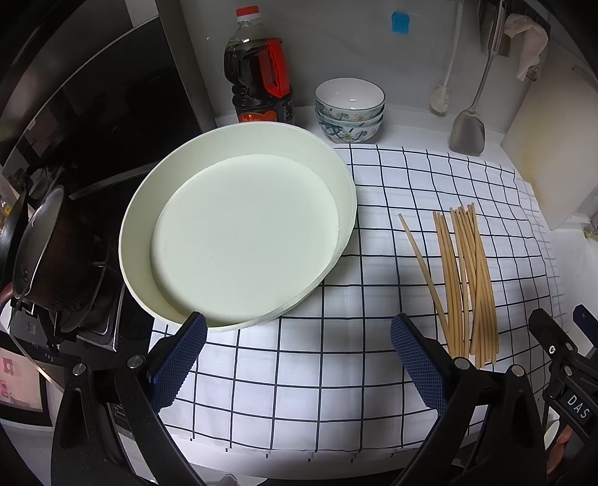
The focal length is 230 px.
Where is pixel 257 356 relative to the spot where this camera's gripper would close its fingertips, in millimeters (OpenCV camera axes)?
(-45, 81, 99)

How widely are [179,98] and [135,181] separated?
217 mm

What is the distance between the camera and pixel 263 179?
1.026 feet

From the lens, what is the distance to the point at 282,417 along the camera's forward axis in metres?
0.19

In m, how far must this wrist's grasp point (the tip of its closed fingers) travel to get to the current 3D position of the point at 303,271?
0.12

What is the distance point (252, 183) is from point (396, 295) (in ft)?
0.80

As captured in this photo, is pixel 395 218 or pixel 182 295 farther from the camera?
pixel 395 218

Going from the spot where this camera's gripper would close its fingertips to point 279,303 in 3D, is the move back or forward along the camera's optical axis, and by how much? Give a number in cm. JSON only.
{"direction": "forward", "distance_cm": 10.4}

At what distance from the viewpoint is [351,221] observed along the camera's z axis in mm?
207

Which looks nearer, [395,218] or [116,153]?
[395,218]

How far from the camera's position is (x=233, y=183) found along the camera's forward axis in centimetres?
31.4

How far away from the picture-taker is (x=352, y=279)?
0.27 m

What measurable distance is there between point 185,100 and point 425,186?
42.0 centimetres

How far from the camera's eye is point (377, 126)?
32.2 cm

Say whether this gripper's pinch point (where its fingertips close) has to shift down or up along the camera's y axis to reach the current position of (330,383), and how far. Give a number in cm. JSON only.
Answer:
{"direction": "down", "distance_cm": 10.5}

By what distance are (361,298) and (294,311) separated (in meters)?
0.08

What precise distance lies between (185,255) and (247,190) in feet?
0.40

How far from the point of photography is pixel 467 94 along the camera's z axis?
0.993 feet

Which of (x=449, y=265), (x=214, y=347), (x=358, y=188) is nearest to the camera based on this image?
(x=214, y=347)

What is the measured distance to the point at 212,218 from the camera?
28.9 cm

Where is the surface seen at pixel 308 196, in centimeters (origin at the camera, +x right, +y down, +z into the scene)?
(1.2, -7.1, 29.6)

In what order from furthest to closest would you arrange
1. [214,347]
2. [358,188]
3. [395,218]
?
1. [358,188]
2. [395,218]
3. [214,347]

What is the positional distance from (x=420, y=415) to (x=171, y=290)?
12.92 inches

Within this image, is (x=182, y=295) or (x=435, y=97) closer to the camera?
(x=182, y=295)

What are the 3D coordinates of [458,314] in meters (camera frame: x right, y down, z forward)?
(0.200, 0.080, 0.229)

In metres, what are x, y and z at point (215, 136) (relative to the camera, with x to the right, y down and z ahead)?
(-0.128, -0.172, 0.302)

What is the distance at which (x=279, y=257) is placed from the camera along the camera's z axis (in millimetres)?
259
